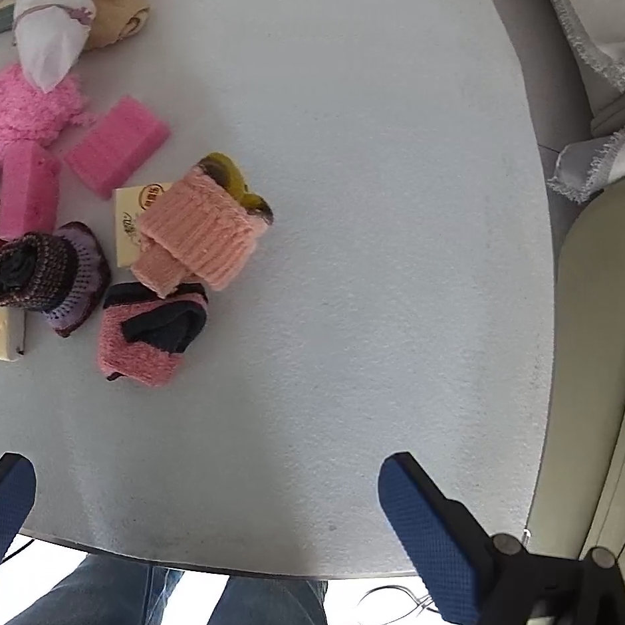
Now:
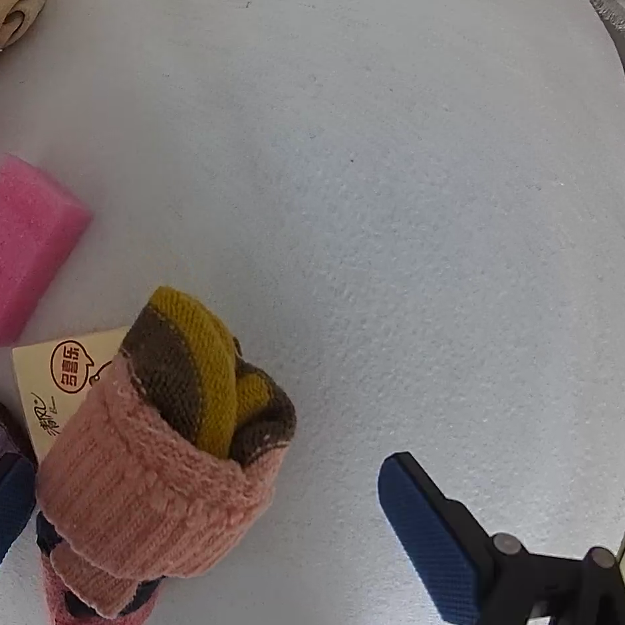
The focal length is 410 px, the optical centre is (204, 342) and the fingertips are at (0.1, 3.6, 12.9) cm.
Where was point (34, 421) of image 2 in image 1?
[121, 229]
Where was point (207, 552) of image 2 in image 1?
[225, 251]
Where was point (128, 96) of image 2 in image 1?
[198, 77]
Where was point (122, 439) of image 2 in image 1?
[191, 187]
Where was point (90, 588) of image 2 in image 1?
[154, 273]
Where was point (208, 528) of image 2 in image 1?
[228, 229]
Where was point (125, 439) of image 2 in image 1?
[193, 186]
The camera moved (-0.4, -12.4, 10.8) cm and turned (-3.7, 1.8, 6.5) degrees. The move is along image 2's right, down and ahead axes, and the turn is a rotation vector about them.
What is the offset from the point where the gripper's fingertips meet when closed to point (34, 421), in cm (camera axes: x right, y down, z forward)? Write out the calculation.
In image 1: (121, 229)
Lens distortion: large, but it has little effect on this depth
Without the rotation = (121, 229) rotated by (3.7, -1.8, -6.5) degrees = (92, 210)
Shift in y = 210 − 421 = -211 px
Pixels from centre = 210 − 342 = -132 px
Depth = (focal length × move down − pixels from centre × move ahead) ÷ shift = (410 × (-12.4) − (-132) × 10.8) ÷ (-211) = (-5084 − (-1425.6)) ÷ (-211) = -3658.4 ÷ (-211) = 17.3 cm
Right of the camera ≈ -7.8 cm
Down from the camera ≈ 3.6 cm
Offset = (right, down, depth) − fingertips = (-7.8, 3.6, 17.3) − (0.1, 3.6, 12.9) = (-7.9, 0.0, 4.4) cm
Is that point where the fingertips would close? no
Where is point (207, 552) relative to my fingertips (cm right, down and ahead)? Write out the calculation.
In image 1: (225, 251)
Lens distortion: large, but it has little effect on this depth
Without the rotation = (225, 251) rotated by (3.7, -1.8, -6.5) degrees = (200, 222)
Shift in y = 222 − 552 = -330 px
Pixels from centre = 222 − 342 = -120 px
Depth = (focal length × move down − pixels from centre × move ahead) ÷ shift = (410 × (-12.4) − (-120) × 10.8) ÷ (-330) = (-5084 − (-1296)) ÷ (-330) = -3788 ÷ (-330) = 11.5 cm
Right of the camera ≈ 0.1 cm
Down from the camera ≈ 6.5 cm
Offset = (right, down, depth) − fingertips = (0.1, 6.5, 11.5) − (0.1, 3.6, 12.9) = (0.0, 2.9, -1.4) cm
Is that point where the fingertips would close? no
